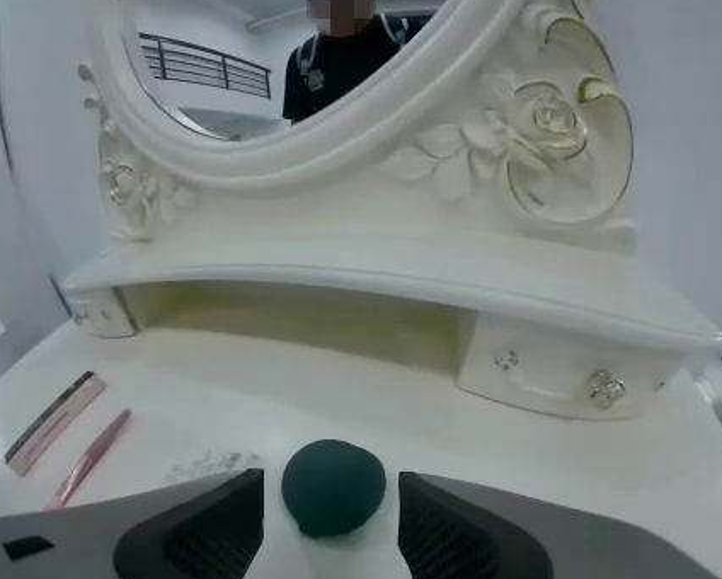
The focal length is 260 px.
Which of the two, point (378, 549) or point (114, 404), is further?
point (114, 404)

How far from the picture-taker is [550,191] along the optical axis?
0.641 feet

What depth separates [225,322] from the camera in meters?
0.281

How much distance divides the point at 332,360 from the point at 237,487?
0.155 metres

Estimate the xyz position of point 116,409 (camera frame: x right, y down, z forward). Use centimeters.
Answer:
(-22.3, 9.8, 15.6)

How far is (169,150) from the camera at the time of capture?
0.254 m

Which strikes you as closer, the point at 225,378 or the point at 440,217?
the point at 225,378

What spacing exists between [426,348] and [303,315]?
0.456 feet

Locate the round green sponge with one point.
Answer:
[336, 486]

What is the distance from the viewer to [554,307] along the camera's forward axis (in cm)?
11.7

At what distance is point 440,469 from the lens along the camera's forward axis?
0.123 metres

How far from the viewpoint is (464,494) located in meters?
0.059

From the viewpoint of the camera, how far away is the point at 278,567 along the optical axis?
0.238ft

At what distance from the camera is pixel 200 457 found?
0.118 m

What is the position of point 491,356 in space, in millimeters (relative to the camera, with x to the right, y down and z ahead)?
(86, 41, 156)

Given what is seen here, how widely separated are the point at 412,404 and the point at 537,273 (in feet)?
0.394

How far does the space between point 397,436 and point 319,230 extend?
0.660 feet

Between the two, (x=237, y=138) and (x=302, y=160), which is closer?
(x=302, y=160)
